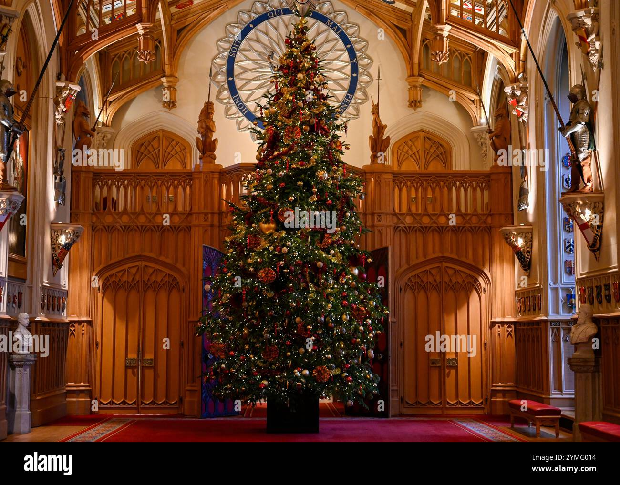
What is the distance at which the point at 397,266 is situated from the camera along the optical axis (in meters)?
12.8

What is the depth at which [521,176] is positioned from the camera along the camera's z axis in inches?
486

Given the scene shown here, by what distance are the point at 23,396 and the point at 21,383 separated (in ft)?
0.67

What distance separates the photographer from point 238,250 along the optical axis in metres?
9.88

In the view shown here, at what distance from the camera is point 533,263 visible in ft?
38.6

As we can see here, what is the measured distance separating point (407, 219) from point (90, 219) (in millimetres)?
5418

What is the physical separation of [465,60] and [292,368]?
8.70m

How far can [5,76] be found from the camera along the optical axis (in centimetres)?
962

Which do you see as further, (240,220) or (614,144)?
(240,220)

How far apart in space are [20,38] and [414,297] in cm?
742

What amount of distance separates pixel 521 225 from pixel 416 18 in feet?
17.6

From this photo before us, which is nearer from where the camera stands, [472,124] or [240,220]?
[240,220]

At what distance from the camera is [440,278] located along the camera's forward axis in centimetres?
1287

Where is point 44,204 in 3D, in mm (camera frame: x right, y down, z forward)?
(-4037, -584, 11328)

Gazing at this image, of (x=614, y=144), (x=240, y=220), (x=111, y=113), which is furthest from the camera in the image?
(x=111, y=113)

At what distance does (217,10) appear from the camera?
50.9 ft

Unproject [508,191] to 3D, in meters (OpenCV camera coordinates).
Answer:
(3.45, -0.89, 12.93)

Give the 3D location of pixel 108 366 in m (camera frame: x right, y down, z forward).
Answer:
(-3.42, 2.10, 12.62)

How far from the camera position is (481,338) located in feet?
41.9

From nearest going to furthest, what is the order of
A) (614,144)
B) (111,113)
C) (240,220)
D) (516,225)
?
(614,144) → (240,220) → (516,225) → (111,113)

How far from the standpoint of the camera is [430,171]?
42.5 feet

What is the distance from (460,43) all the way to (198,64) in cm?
539

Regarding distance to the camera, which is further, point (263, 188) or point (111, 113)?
point (111, 113)
